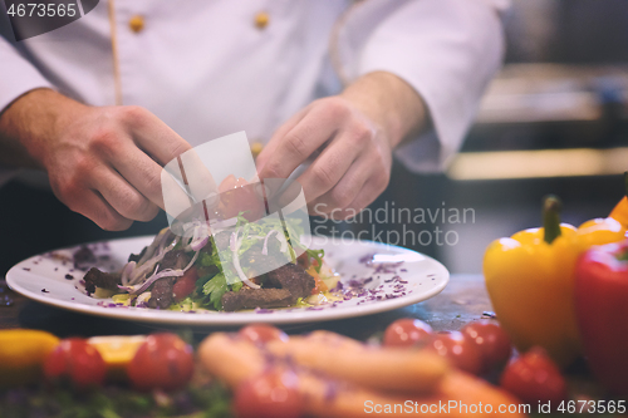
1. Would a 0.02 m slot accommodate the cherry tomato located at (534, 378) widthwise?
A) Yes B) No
B)
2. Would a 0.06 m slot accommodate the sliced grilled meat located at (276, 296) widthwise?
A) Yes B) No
A)
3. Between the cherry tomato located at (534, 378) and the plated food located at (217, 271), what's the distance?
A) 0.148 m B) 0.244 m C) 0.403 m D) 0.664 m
B)
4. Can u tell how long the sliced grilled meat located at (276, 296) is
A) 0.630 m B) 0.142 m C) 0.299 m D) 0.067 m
D)
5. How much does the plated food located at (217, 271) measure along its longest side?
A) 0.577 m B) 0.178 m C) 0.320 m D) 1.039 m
B)
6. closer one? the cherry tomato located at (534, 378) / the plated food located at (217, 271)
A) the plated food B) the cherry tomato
B)
